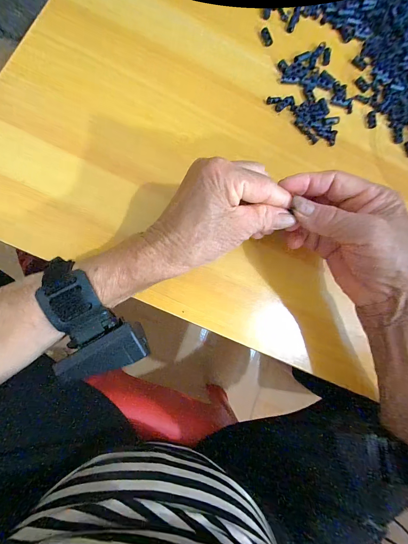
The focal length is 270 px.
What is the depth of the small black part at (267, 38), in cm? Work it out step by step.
Endpoints: (262, 28), (269, 46)
True size ~ 2.2 cm
Size in pixels = sqrt((269 - 262)**2 + (46 - 28)**2) = 19 px
Depth = focal length * true size / size in pixels = 270 * 2.2 / 19 = 31.3 cm
